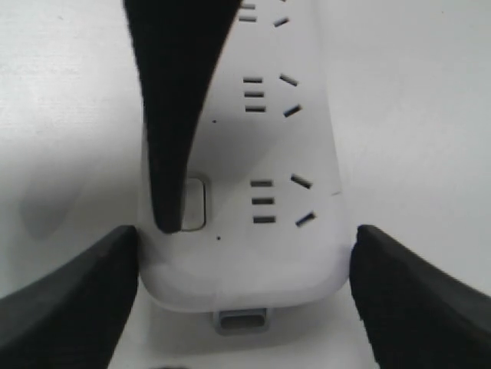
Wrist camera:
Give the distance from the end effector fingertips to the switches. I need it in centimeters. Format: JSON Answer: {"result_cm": 2.8}
